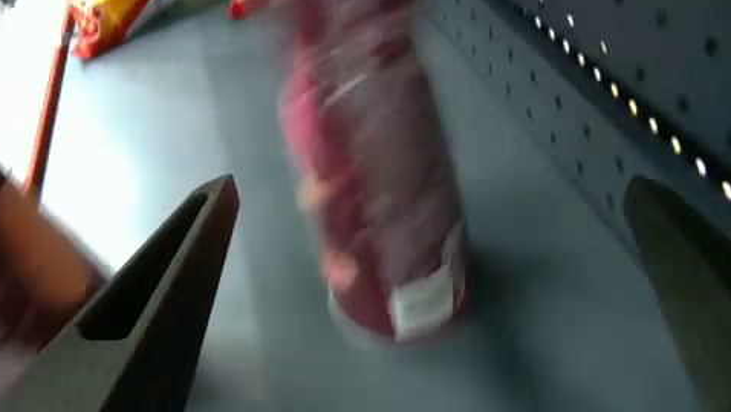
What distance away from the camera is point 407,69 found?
144mm

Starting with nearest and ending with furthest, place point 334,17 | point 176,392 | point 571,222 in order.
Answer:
point 176,392 < point 334,17 < point 571,222

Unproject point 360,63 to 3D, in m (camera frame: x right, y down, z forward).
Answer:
(-0.001, -0.039, 0.136)

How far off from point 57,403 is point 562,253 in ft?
0.701

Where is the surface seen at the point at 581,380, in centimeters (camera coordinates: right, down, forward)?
(8.8, 7.0, 19.5)

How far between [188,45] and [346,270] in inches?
11.67

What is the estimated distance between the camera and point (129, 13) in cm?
43.5

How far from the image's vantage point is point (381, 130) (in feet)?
0.485

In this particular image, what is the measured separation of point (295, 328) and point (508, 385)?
0.306 ft

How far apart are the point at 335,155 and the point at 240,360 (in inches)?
4.36

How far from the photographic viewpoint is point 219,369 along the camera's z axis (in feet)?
0.695

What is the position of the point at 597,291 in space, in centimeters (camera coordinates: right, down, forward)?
(10.5, 3.9, 21.9)

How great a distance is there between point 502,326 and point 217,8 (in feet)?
1.190

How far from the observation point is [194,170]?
29.6 centimetres

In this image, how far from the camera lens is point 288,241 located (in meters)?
0.254

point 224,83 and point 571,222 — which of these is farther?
point 224,83

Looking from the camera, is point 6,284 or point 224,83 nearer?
point 6,284

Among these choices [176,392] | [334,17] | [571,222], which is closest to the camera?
[176,392]

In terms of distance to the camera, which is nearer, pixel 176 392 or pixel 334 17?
pixel 176 392

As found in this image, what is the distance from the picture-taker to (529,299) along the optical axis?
22.1 cm

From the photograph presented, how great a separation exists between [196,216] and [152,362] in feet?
0.119

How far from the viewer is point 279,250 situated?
0.823ft

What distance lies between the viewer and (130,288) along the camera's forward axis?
0.300ft
